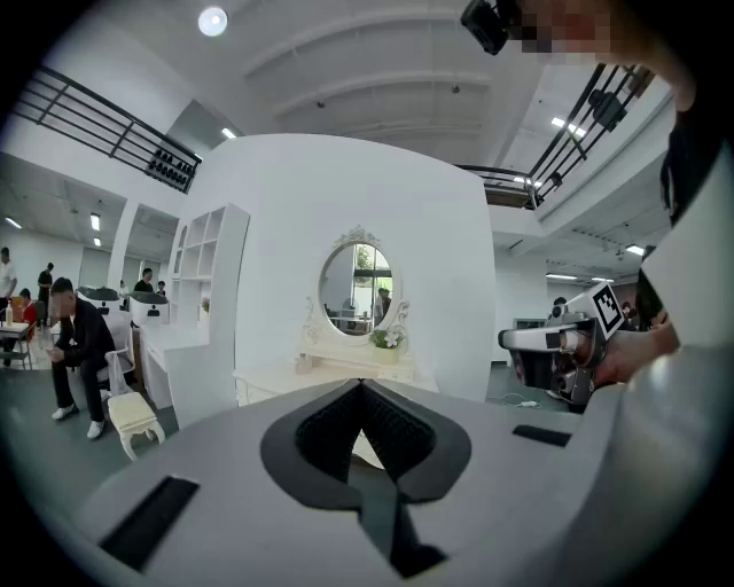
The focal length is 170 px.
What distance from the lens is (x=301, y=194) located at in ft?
3.938

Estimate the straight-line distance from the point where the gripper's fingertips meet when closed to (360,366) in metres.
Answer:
0.867

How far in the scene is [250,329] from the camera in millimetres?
1231

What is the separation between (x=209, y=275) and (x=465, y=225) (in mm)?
1869

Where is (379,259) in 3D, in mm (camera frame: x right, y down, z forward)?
(87, -206, 1019)

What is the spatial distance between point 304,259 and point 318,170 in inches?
29.69

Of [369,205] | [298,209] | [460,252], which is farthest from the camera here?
[298,209]

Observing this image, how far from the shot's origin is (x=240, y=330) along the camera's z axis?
126.1cm

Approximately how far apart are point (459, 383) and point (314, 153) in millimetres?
2004

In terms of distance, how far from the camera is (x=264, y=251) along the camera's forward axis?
1.247m

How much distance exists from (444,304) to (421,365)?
0.356 meters

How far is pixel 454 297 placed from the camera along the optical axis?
88.2cm

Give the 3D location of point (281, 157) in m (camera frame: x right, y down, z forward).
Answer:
(-0.804, -1.328, 1.330)

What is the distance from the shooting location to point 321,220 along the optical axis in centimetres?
112.0

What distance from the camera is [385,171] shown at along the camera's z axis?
3.395 ft

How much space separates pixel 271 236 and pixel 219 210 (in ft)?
1.864

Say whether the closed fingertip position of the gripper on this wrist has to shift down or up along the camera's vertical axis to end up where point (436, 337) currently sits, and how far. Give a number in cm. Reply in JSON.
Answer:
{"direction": "down", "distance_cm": 18.3}

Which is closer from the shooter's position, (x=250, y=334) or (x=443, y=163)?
(x=443, y=163)

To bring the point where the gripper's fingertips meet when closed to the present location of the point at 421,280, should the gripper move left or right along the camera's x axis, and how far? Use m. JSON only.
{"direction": "right", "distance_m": 0.306}

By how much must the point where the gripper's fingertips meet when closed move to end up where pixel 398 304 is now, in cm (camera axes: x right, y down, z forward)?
(17.7, 0.3, 82.2)

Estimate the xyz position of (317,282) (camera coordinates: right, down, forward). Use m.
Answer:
(-0.300, -0.073, 1.071)

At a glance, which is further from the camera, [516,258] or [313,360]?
[516,258]

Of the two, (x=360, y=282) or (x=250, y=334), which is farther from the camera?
(x=250, y=334)

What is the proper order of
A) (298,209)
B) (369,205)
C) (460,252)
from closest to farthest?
(460,252)
(369,205)
(298,209)

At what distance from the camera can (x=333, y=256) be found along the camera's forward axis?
3.496ft

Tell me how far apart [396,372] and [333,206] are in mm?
1098

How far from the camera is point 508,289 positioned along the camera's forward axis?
3040 millimetres
